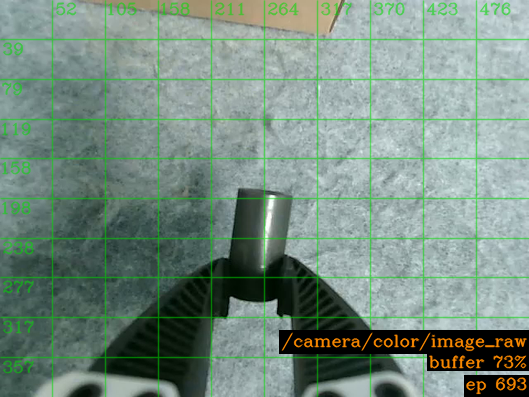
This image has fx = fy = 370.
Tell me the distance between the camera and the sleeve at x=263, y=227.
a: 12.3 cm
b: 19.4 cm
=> a
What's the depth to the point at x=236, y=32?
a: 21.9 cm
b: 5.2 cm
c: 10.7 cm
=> a
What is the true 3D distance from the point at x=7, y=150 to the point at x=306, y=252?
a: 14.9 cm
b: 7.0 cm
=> a
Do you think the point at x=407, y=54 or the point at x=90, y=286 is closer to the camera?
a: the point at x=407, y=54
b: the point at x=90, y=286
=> b
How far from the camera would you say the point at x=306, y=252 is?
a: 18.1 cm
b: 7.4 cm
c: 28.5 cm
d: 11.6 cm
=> a
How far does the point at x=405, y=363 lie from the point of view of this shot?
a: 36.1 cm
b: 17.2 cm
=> b
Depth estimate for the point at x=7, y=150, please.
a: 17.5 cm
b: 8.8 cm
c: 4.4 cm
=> a
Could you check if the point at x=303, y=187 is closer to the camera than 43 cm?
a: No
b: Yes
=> b
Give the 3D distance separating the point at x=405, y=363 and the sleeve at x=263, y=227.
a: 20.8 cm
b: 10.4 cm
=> b
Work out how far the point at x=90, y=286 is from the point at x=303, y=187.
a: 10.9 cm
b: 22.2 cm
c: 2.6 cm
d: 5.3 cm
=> a
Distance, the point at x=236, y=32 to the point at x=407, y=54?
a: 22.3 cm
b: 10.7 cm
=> b
